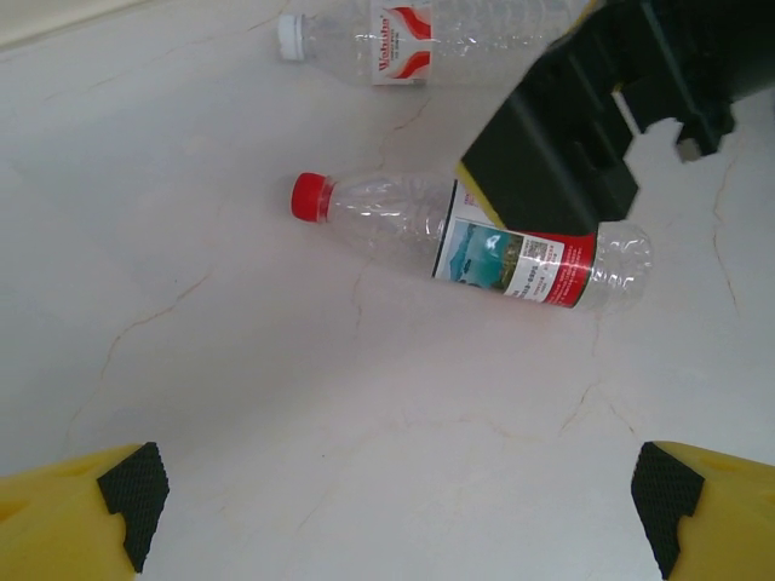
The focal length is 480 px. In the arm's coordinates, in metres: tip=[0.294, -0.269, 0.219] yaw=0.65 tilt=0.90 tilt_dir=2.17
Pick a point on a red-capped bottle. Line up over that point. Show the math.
Red-capped bottle: at (509, 257)
Spot straight below the gripper: (373, 501)
Gap right in the picture ~ 0.078 m
Gap up in the picture ~ 0.131 m
Picture right, in the arm's axes = (cos(yaw), sin(yaw)) = (cos(0.65), sin(0.65)) = (0.796, 0.605)
Picture up, in the arm's axes = (-sin(yaw), cos(yaw)) = (-0.605, 0.796)
Move = gap right * picture right + gap up * picture up = 0.078 * (0.796, 0.605) + 0.131 * (-0.605, 0.796) = (-0.017, 0.151) m
New position = tip + move = (0.294, -0.269) + (-0.017, 0.151) = (0.277, -0.118) m
Distance to move = sqrt((-0.017)**2 + 0.151**2) = 0.152 m
Already lined up (within 0.02 m)? 0.152 >= 0.02, so no
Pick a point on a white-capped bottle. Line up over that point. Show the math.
White-capped bottle: at (412, 30)
Spot straight below the gripper: (373, 501)
Gap right in the picture ~ 0.023 m
Gap up in the picture ~ 0.316 m
Picture right, in the arm's axes = (cos(yaw), sin(yaw)) = (cos(0.65), sin(0.65)) = (0.796, 0.605)
Picture up, in the arm's axes = (-sin(yaw), cos(yaw)) = (-0.605, 0.796)
Move = gap right * picture right + gap up * picture up = 0.023 * (0.796, 0.605) + 0.316 * (-0.605, 0.796) = (-0.173, 0.265) m
New position = tip + move = (0.294, -0.269) + (-0.173, 0.265) = (0.121, -0.004) m
Distance to move = sqrt((-0.173)**2 + 0.265**2) = 0.316 m
Already lined up (within 0.02 m)? 0.316 >= 0.02, so no
